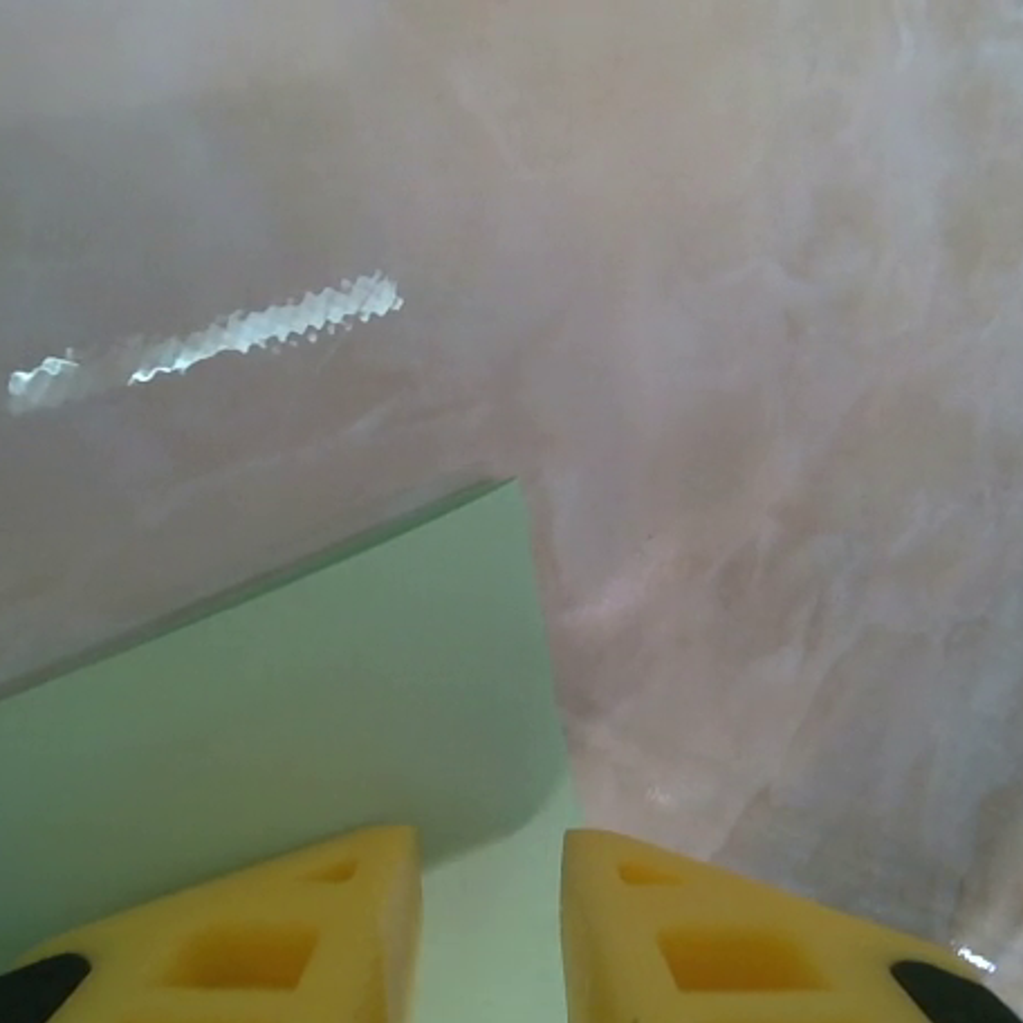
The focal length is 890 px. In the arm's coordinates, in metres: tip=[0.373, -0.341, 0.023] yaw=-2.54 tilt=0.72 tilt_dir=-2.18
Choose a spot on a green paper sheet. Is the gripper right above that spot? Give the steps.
Green paper sheet: pixel (373, 689)
Spot straight below the gripper: (455, 845)
Error right in the image ~ -0.010 m
Error up in the image ~ 0.021 m
Image right, in the arm's axes = (cos(yaw), sin(yaw)) = (cos(-2.54), sin(-2.54)) = (-0.824, -0.566)
Image up, in the arm's axes = (-sin(yaw), cos(yaw)) = (0.566, -0.824)
Move = error right * image right + error up * image up = -0.010 * (-0.824, -0.566) + 0.021 * (0.566, -0.824) = (0.020, -0.012) m
Goal = tip + move = (0.373, -0.341) + (0.020, -0.012) = (0.393, -0.353) m
Distance to move = sqrt(0.020**2 + (-0.012)**2) = 0.023 m
Lined up (within 0.02 m)? 0.023 >= 0.02, so no
